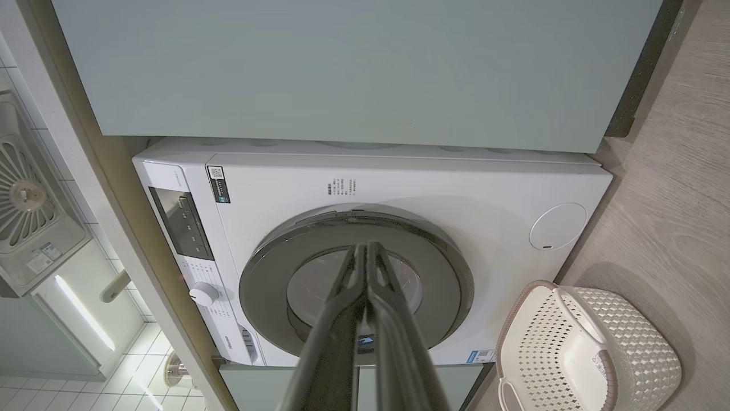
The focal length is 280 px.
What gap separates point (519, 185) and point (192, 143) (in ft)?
1.89

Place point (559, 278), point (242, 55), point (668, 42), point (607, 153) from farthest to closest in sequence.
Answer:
1. point (559, 278)
2. point (607, 153)
3. point (668, 42)
4. point (242, 55)

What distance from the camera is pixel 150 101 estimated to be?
391 millimetres

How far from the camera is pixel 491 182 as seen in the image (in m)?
0.47

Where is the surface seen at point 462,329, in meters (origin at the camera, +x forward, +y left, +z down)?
(0.694, -0.245, 0.306)

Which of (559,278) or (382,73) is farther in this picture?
(559,278)

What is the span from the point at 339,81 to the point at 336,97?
0.071 ft

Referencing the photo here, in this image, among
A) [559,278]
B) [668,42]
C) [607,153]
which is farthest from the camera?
[559,278]

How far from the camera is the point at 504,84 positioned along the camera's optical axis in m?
0.39

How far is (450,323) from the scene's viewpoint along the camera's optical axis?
620 mm

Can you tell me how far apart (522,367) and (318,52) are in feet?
2.42

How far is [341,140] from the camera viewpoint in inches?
16.57

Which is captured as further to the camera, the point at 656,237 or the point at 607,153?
the point at 607,153

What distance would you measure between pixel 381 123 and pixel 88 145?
17.97 inches

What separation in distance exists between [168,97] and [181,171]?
0.399 ft

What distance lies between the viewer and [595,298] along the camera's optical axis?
1.455 feet

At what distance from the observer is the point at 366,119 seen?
407 millimetres

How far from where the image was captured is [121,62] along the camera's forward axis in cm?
36.2

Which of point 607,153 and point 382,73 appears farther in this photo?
point 607,153

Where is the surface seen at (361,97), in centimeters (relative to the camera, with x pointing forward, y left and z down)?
(39.1, 0.3, -15.4)

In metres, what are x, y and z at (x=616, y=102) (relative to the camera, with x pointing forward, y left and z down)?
(0.414, -0.391, -0.162)

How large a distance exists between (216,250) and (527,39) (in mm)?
627

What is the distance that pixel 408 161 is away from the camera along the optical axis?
17.92 inches
